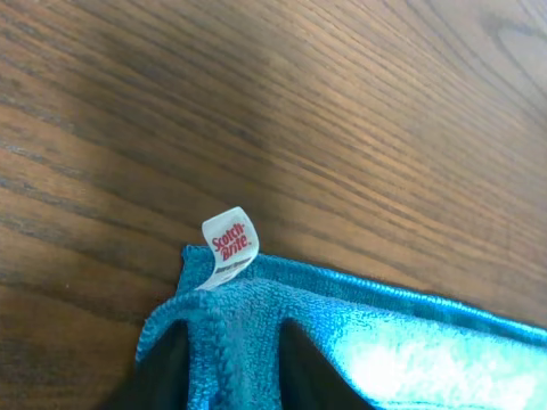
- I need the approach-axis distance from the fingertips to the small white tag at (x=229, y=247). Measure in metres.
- approx. 0.038 meters
